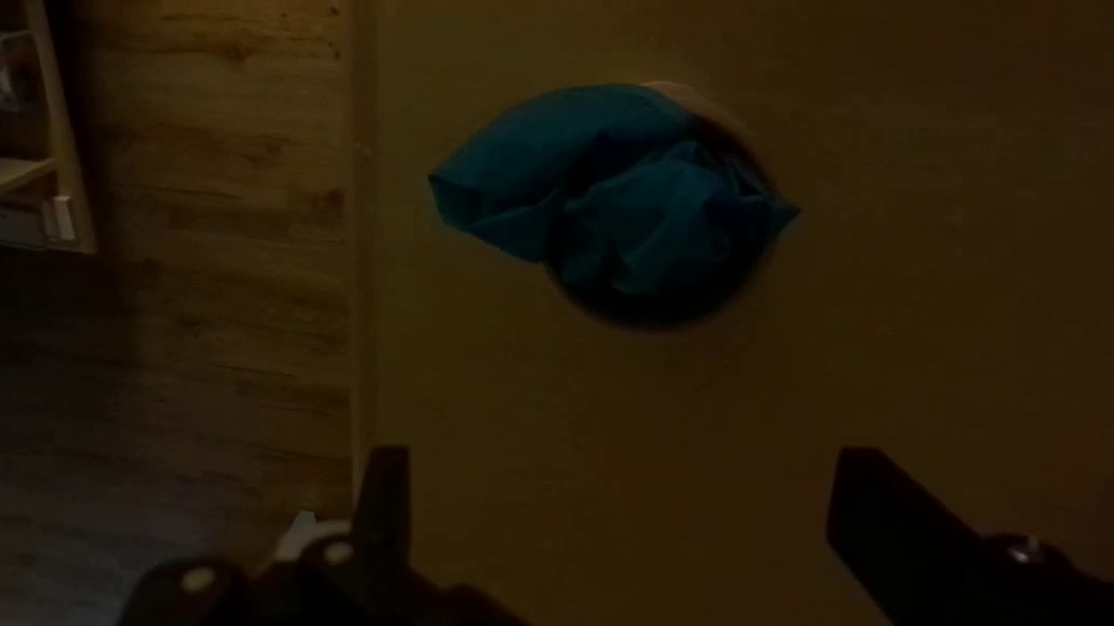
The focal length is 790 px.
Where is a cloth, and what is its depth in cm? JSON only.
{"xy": [626, 193], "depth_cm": 31.1}
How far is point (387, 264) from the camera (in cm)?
51.9
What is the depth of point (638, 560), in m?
0.616
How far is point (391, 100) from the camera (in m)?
0.462
